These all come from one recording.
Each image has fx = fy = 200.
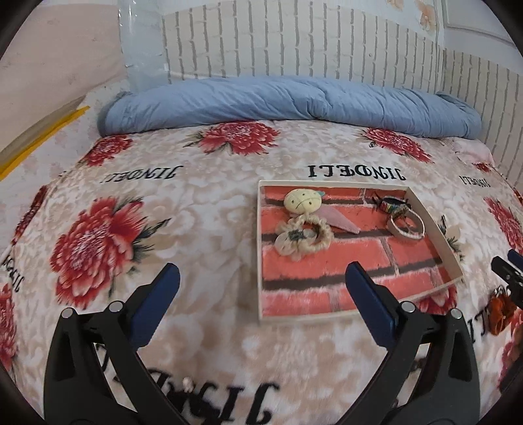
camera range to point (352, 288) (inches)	3.9
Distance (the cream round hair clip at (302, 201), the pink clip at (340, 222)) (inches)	2.8
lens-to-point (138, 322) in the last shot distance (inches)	2.4
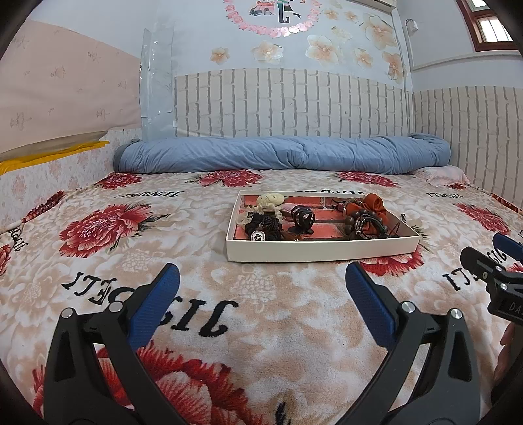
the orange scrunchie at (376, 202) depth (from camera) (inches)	14.3
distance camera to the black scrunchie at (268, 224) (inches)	13.1
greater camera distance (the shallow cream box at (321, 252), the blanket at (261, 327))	shallow cream box
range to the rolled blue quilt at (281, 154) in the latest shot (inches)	34.8
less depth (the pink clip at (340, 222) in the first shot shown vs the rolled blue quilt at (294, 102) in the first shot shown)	pink clip
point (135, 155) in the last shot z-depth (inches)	34.5
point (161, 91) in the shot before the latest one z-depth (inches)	26.6
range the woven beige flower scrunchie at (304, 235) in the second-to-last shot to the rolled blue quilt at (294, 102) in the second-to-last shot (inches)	22.4
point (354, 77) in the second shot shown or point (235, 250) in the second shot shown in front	point (235, 250) in the second shot shown
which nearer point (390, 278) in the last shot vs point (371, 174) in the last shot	point (390, 278) in the last shot
